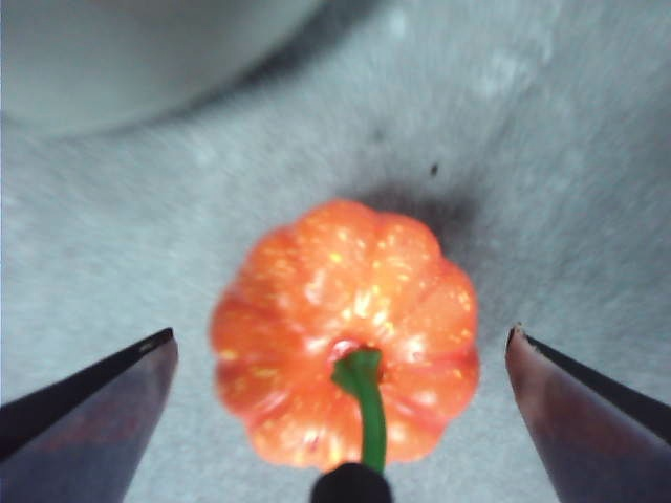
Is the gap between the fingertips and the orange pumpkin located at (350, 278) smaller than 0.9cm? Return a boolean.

false

